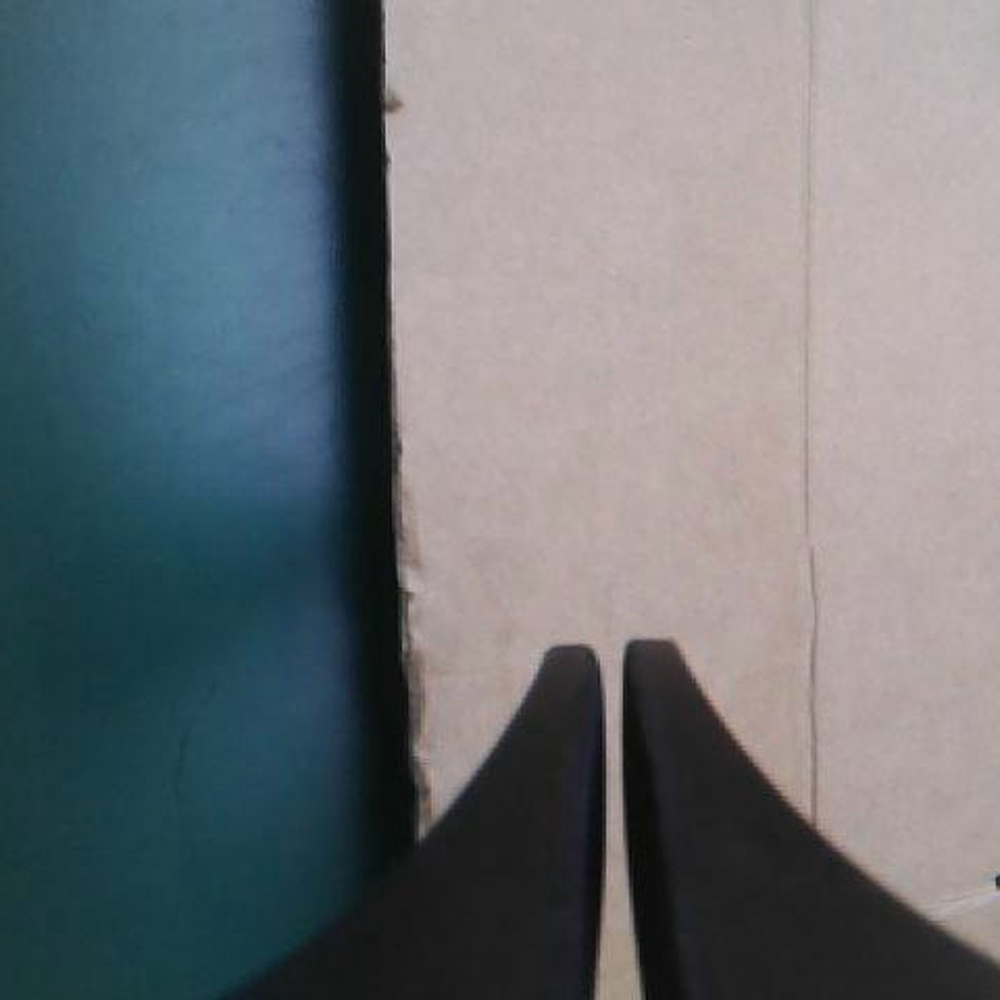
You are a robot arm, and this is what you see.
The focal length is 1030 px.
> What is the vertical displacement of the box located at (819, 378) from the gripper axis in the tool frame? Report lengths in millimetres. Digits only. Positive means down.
-4
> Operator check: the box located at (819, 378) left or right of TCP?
right
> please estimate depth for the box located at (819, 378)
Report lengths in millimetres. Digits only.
233
